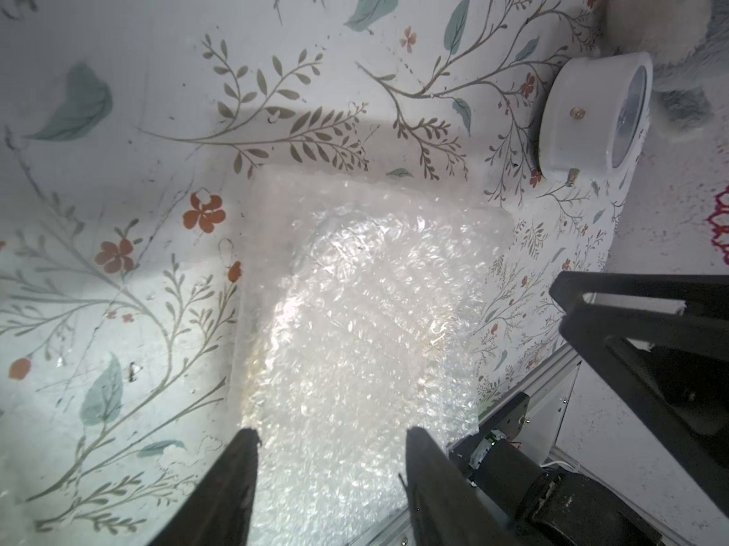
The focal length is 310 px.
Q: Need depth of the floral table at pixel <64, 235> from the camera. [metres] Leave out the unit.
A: 0.096
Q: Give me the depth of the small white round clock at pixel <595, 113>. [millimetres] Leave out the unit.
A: 225
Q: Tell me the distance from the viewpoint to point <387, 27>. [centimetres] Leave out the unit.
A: 14.5
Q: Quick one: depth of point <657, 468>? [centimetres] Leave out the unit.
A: 58.0
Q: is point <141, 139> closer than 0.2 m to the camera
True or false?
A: true
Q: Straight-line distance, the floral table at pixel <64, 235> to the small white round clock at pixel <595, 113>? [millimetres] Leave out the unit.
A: 305
